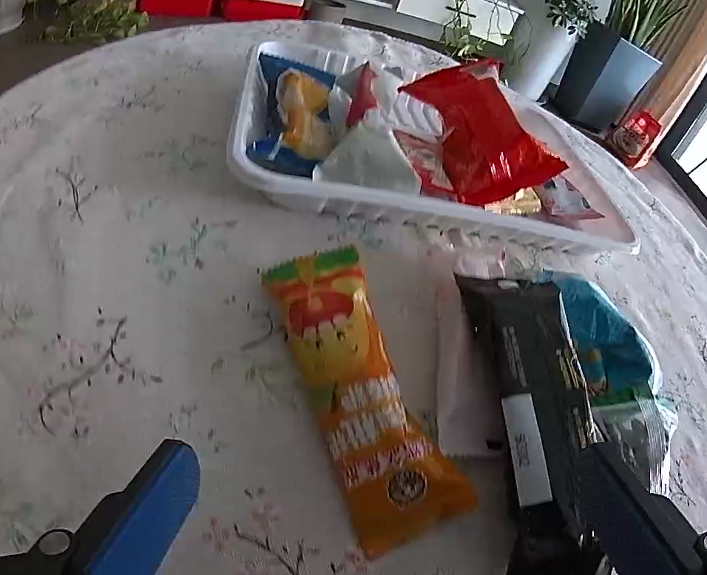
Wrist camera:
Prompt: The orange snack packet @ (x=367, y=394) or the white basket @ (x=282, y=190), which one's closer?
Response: the orange snack packet

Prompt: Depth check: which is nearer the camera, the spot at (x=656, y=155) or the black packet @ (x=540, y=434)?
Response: the black packet @ (x=540, y=434)

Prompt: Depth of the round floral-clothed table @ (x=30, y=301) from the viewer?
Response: about 17.3 centimetres

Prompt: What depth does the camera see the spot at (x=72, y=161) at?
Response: about 23.9 centimetres

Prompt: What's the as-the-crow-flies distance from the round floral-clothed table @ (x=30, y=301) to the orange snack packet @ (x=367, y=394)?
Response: about 15.9 centimetres

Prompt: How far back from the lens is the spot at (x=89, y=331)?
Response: about 17.4 centimetres

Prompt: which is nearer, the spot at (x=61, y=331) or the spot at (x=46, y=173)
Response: the spot at (x=61, y=331)

